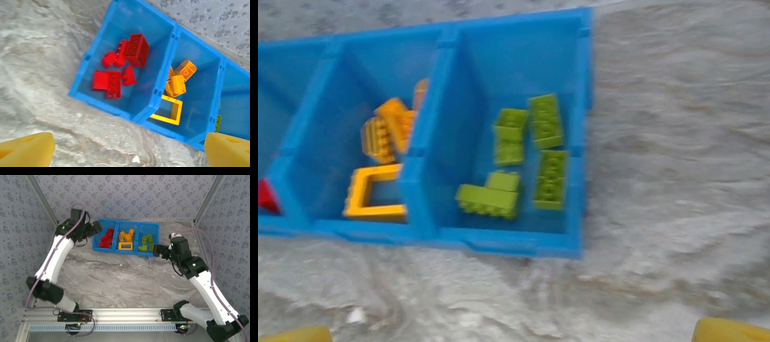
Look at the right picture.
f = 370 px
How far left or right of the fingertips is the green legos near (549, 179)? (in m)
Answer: With respect to the gripper tips, the lateral displacement of the green legos near (549, 179) is 0.045 m right.
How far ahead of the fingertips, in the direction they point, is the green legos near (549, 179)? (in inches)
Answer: The approach-axis offset between the TCP and the green legos near (549, 179) is 12.0 in.
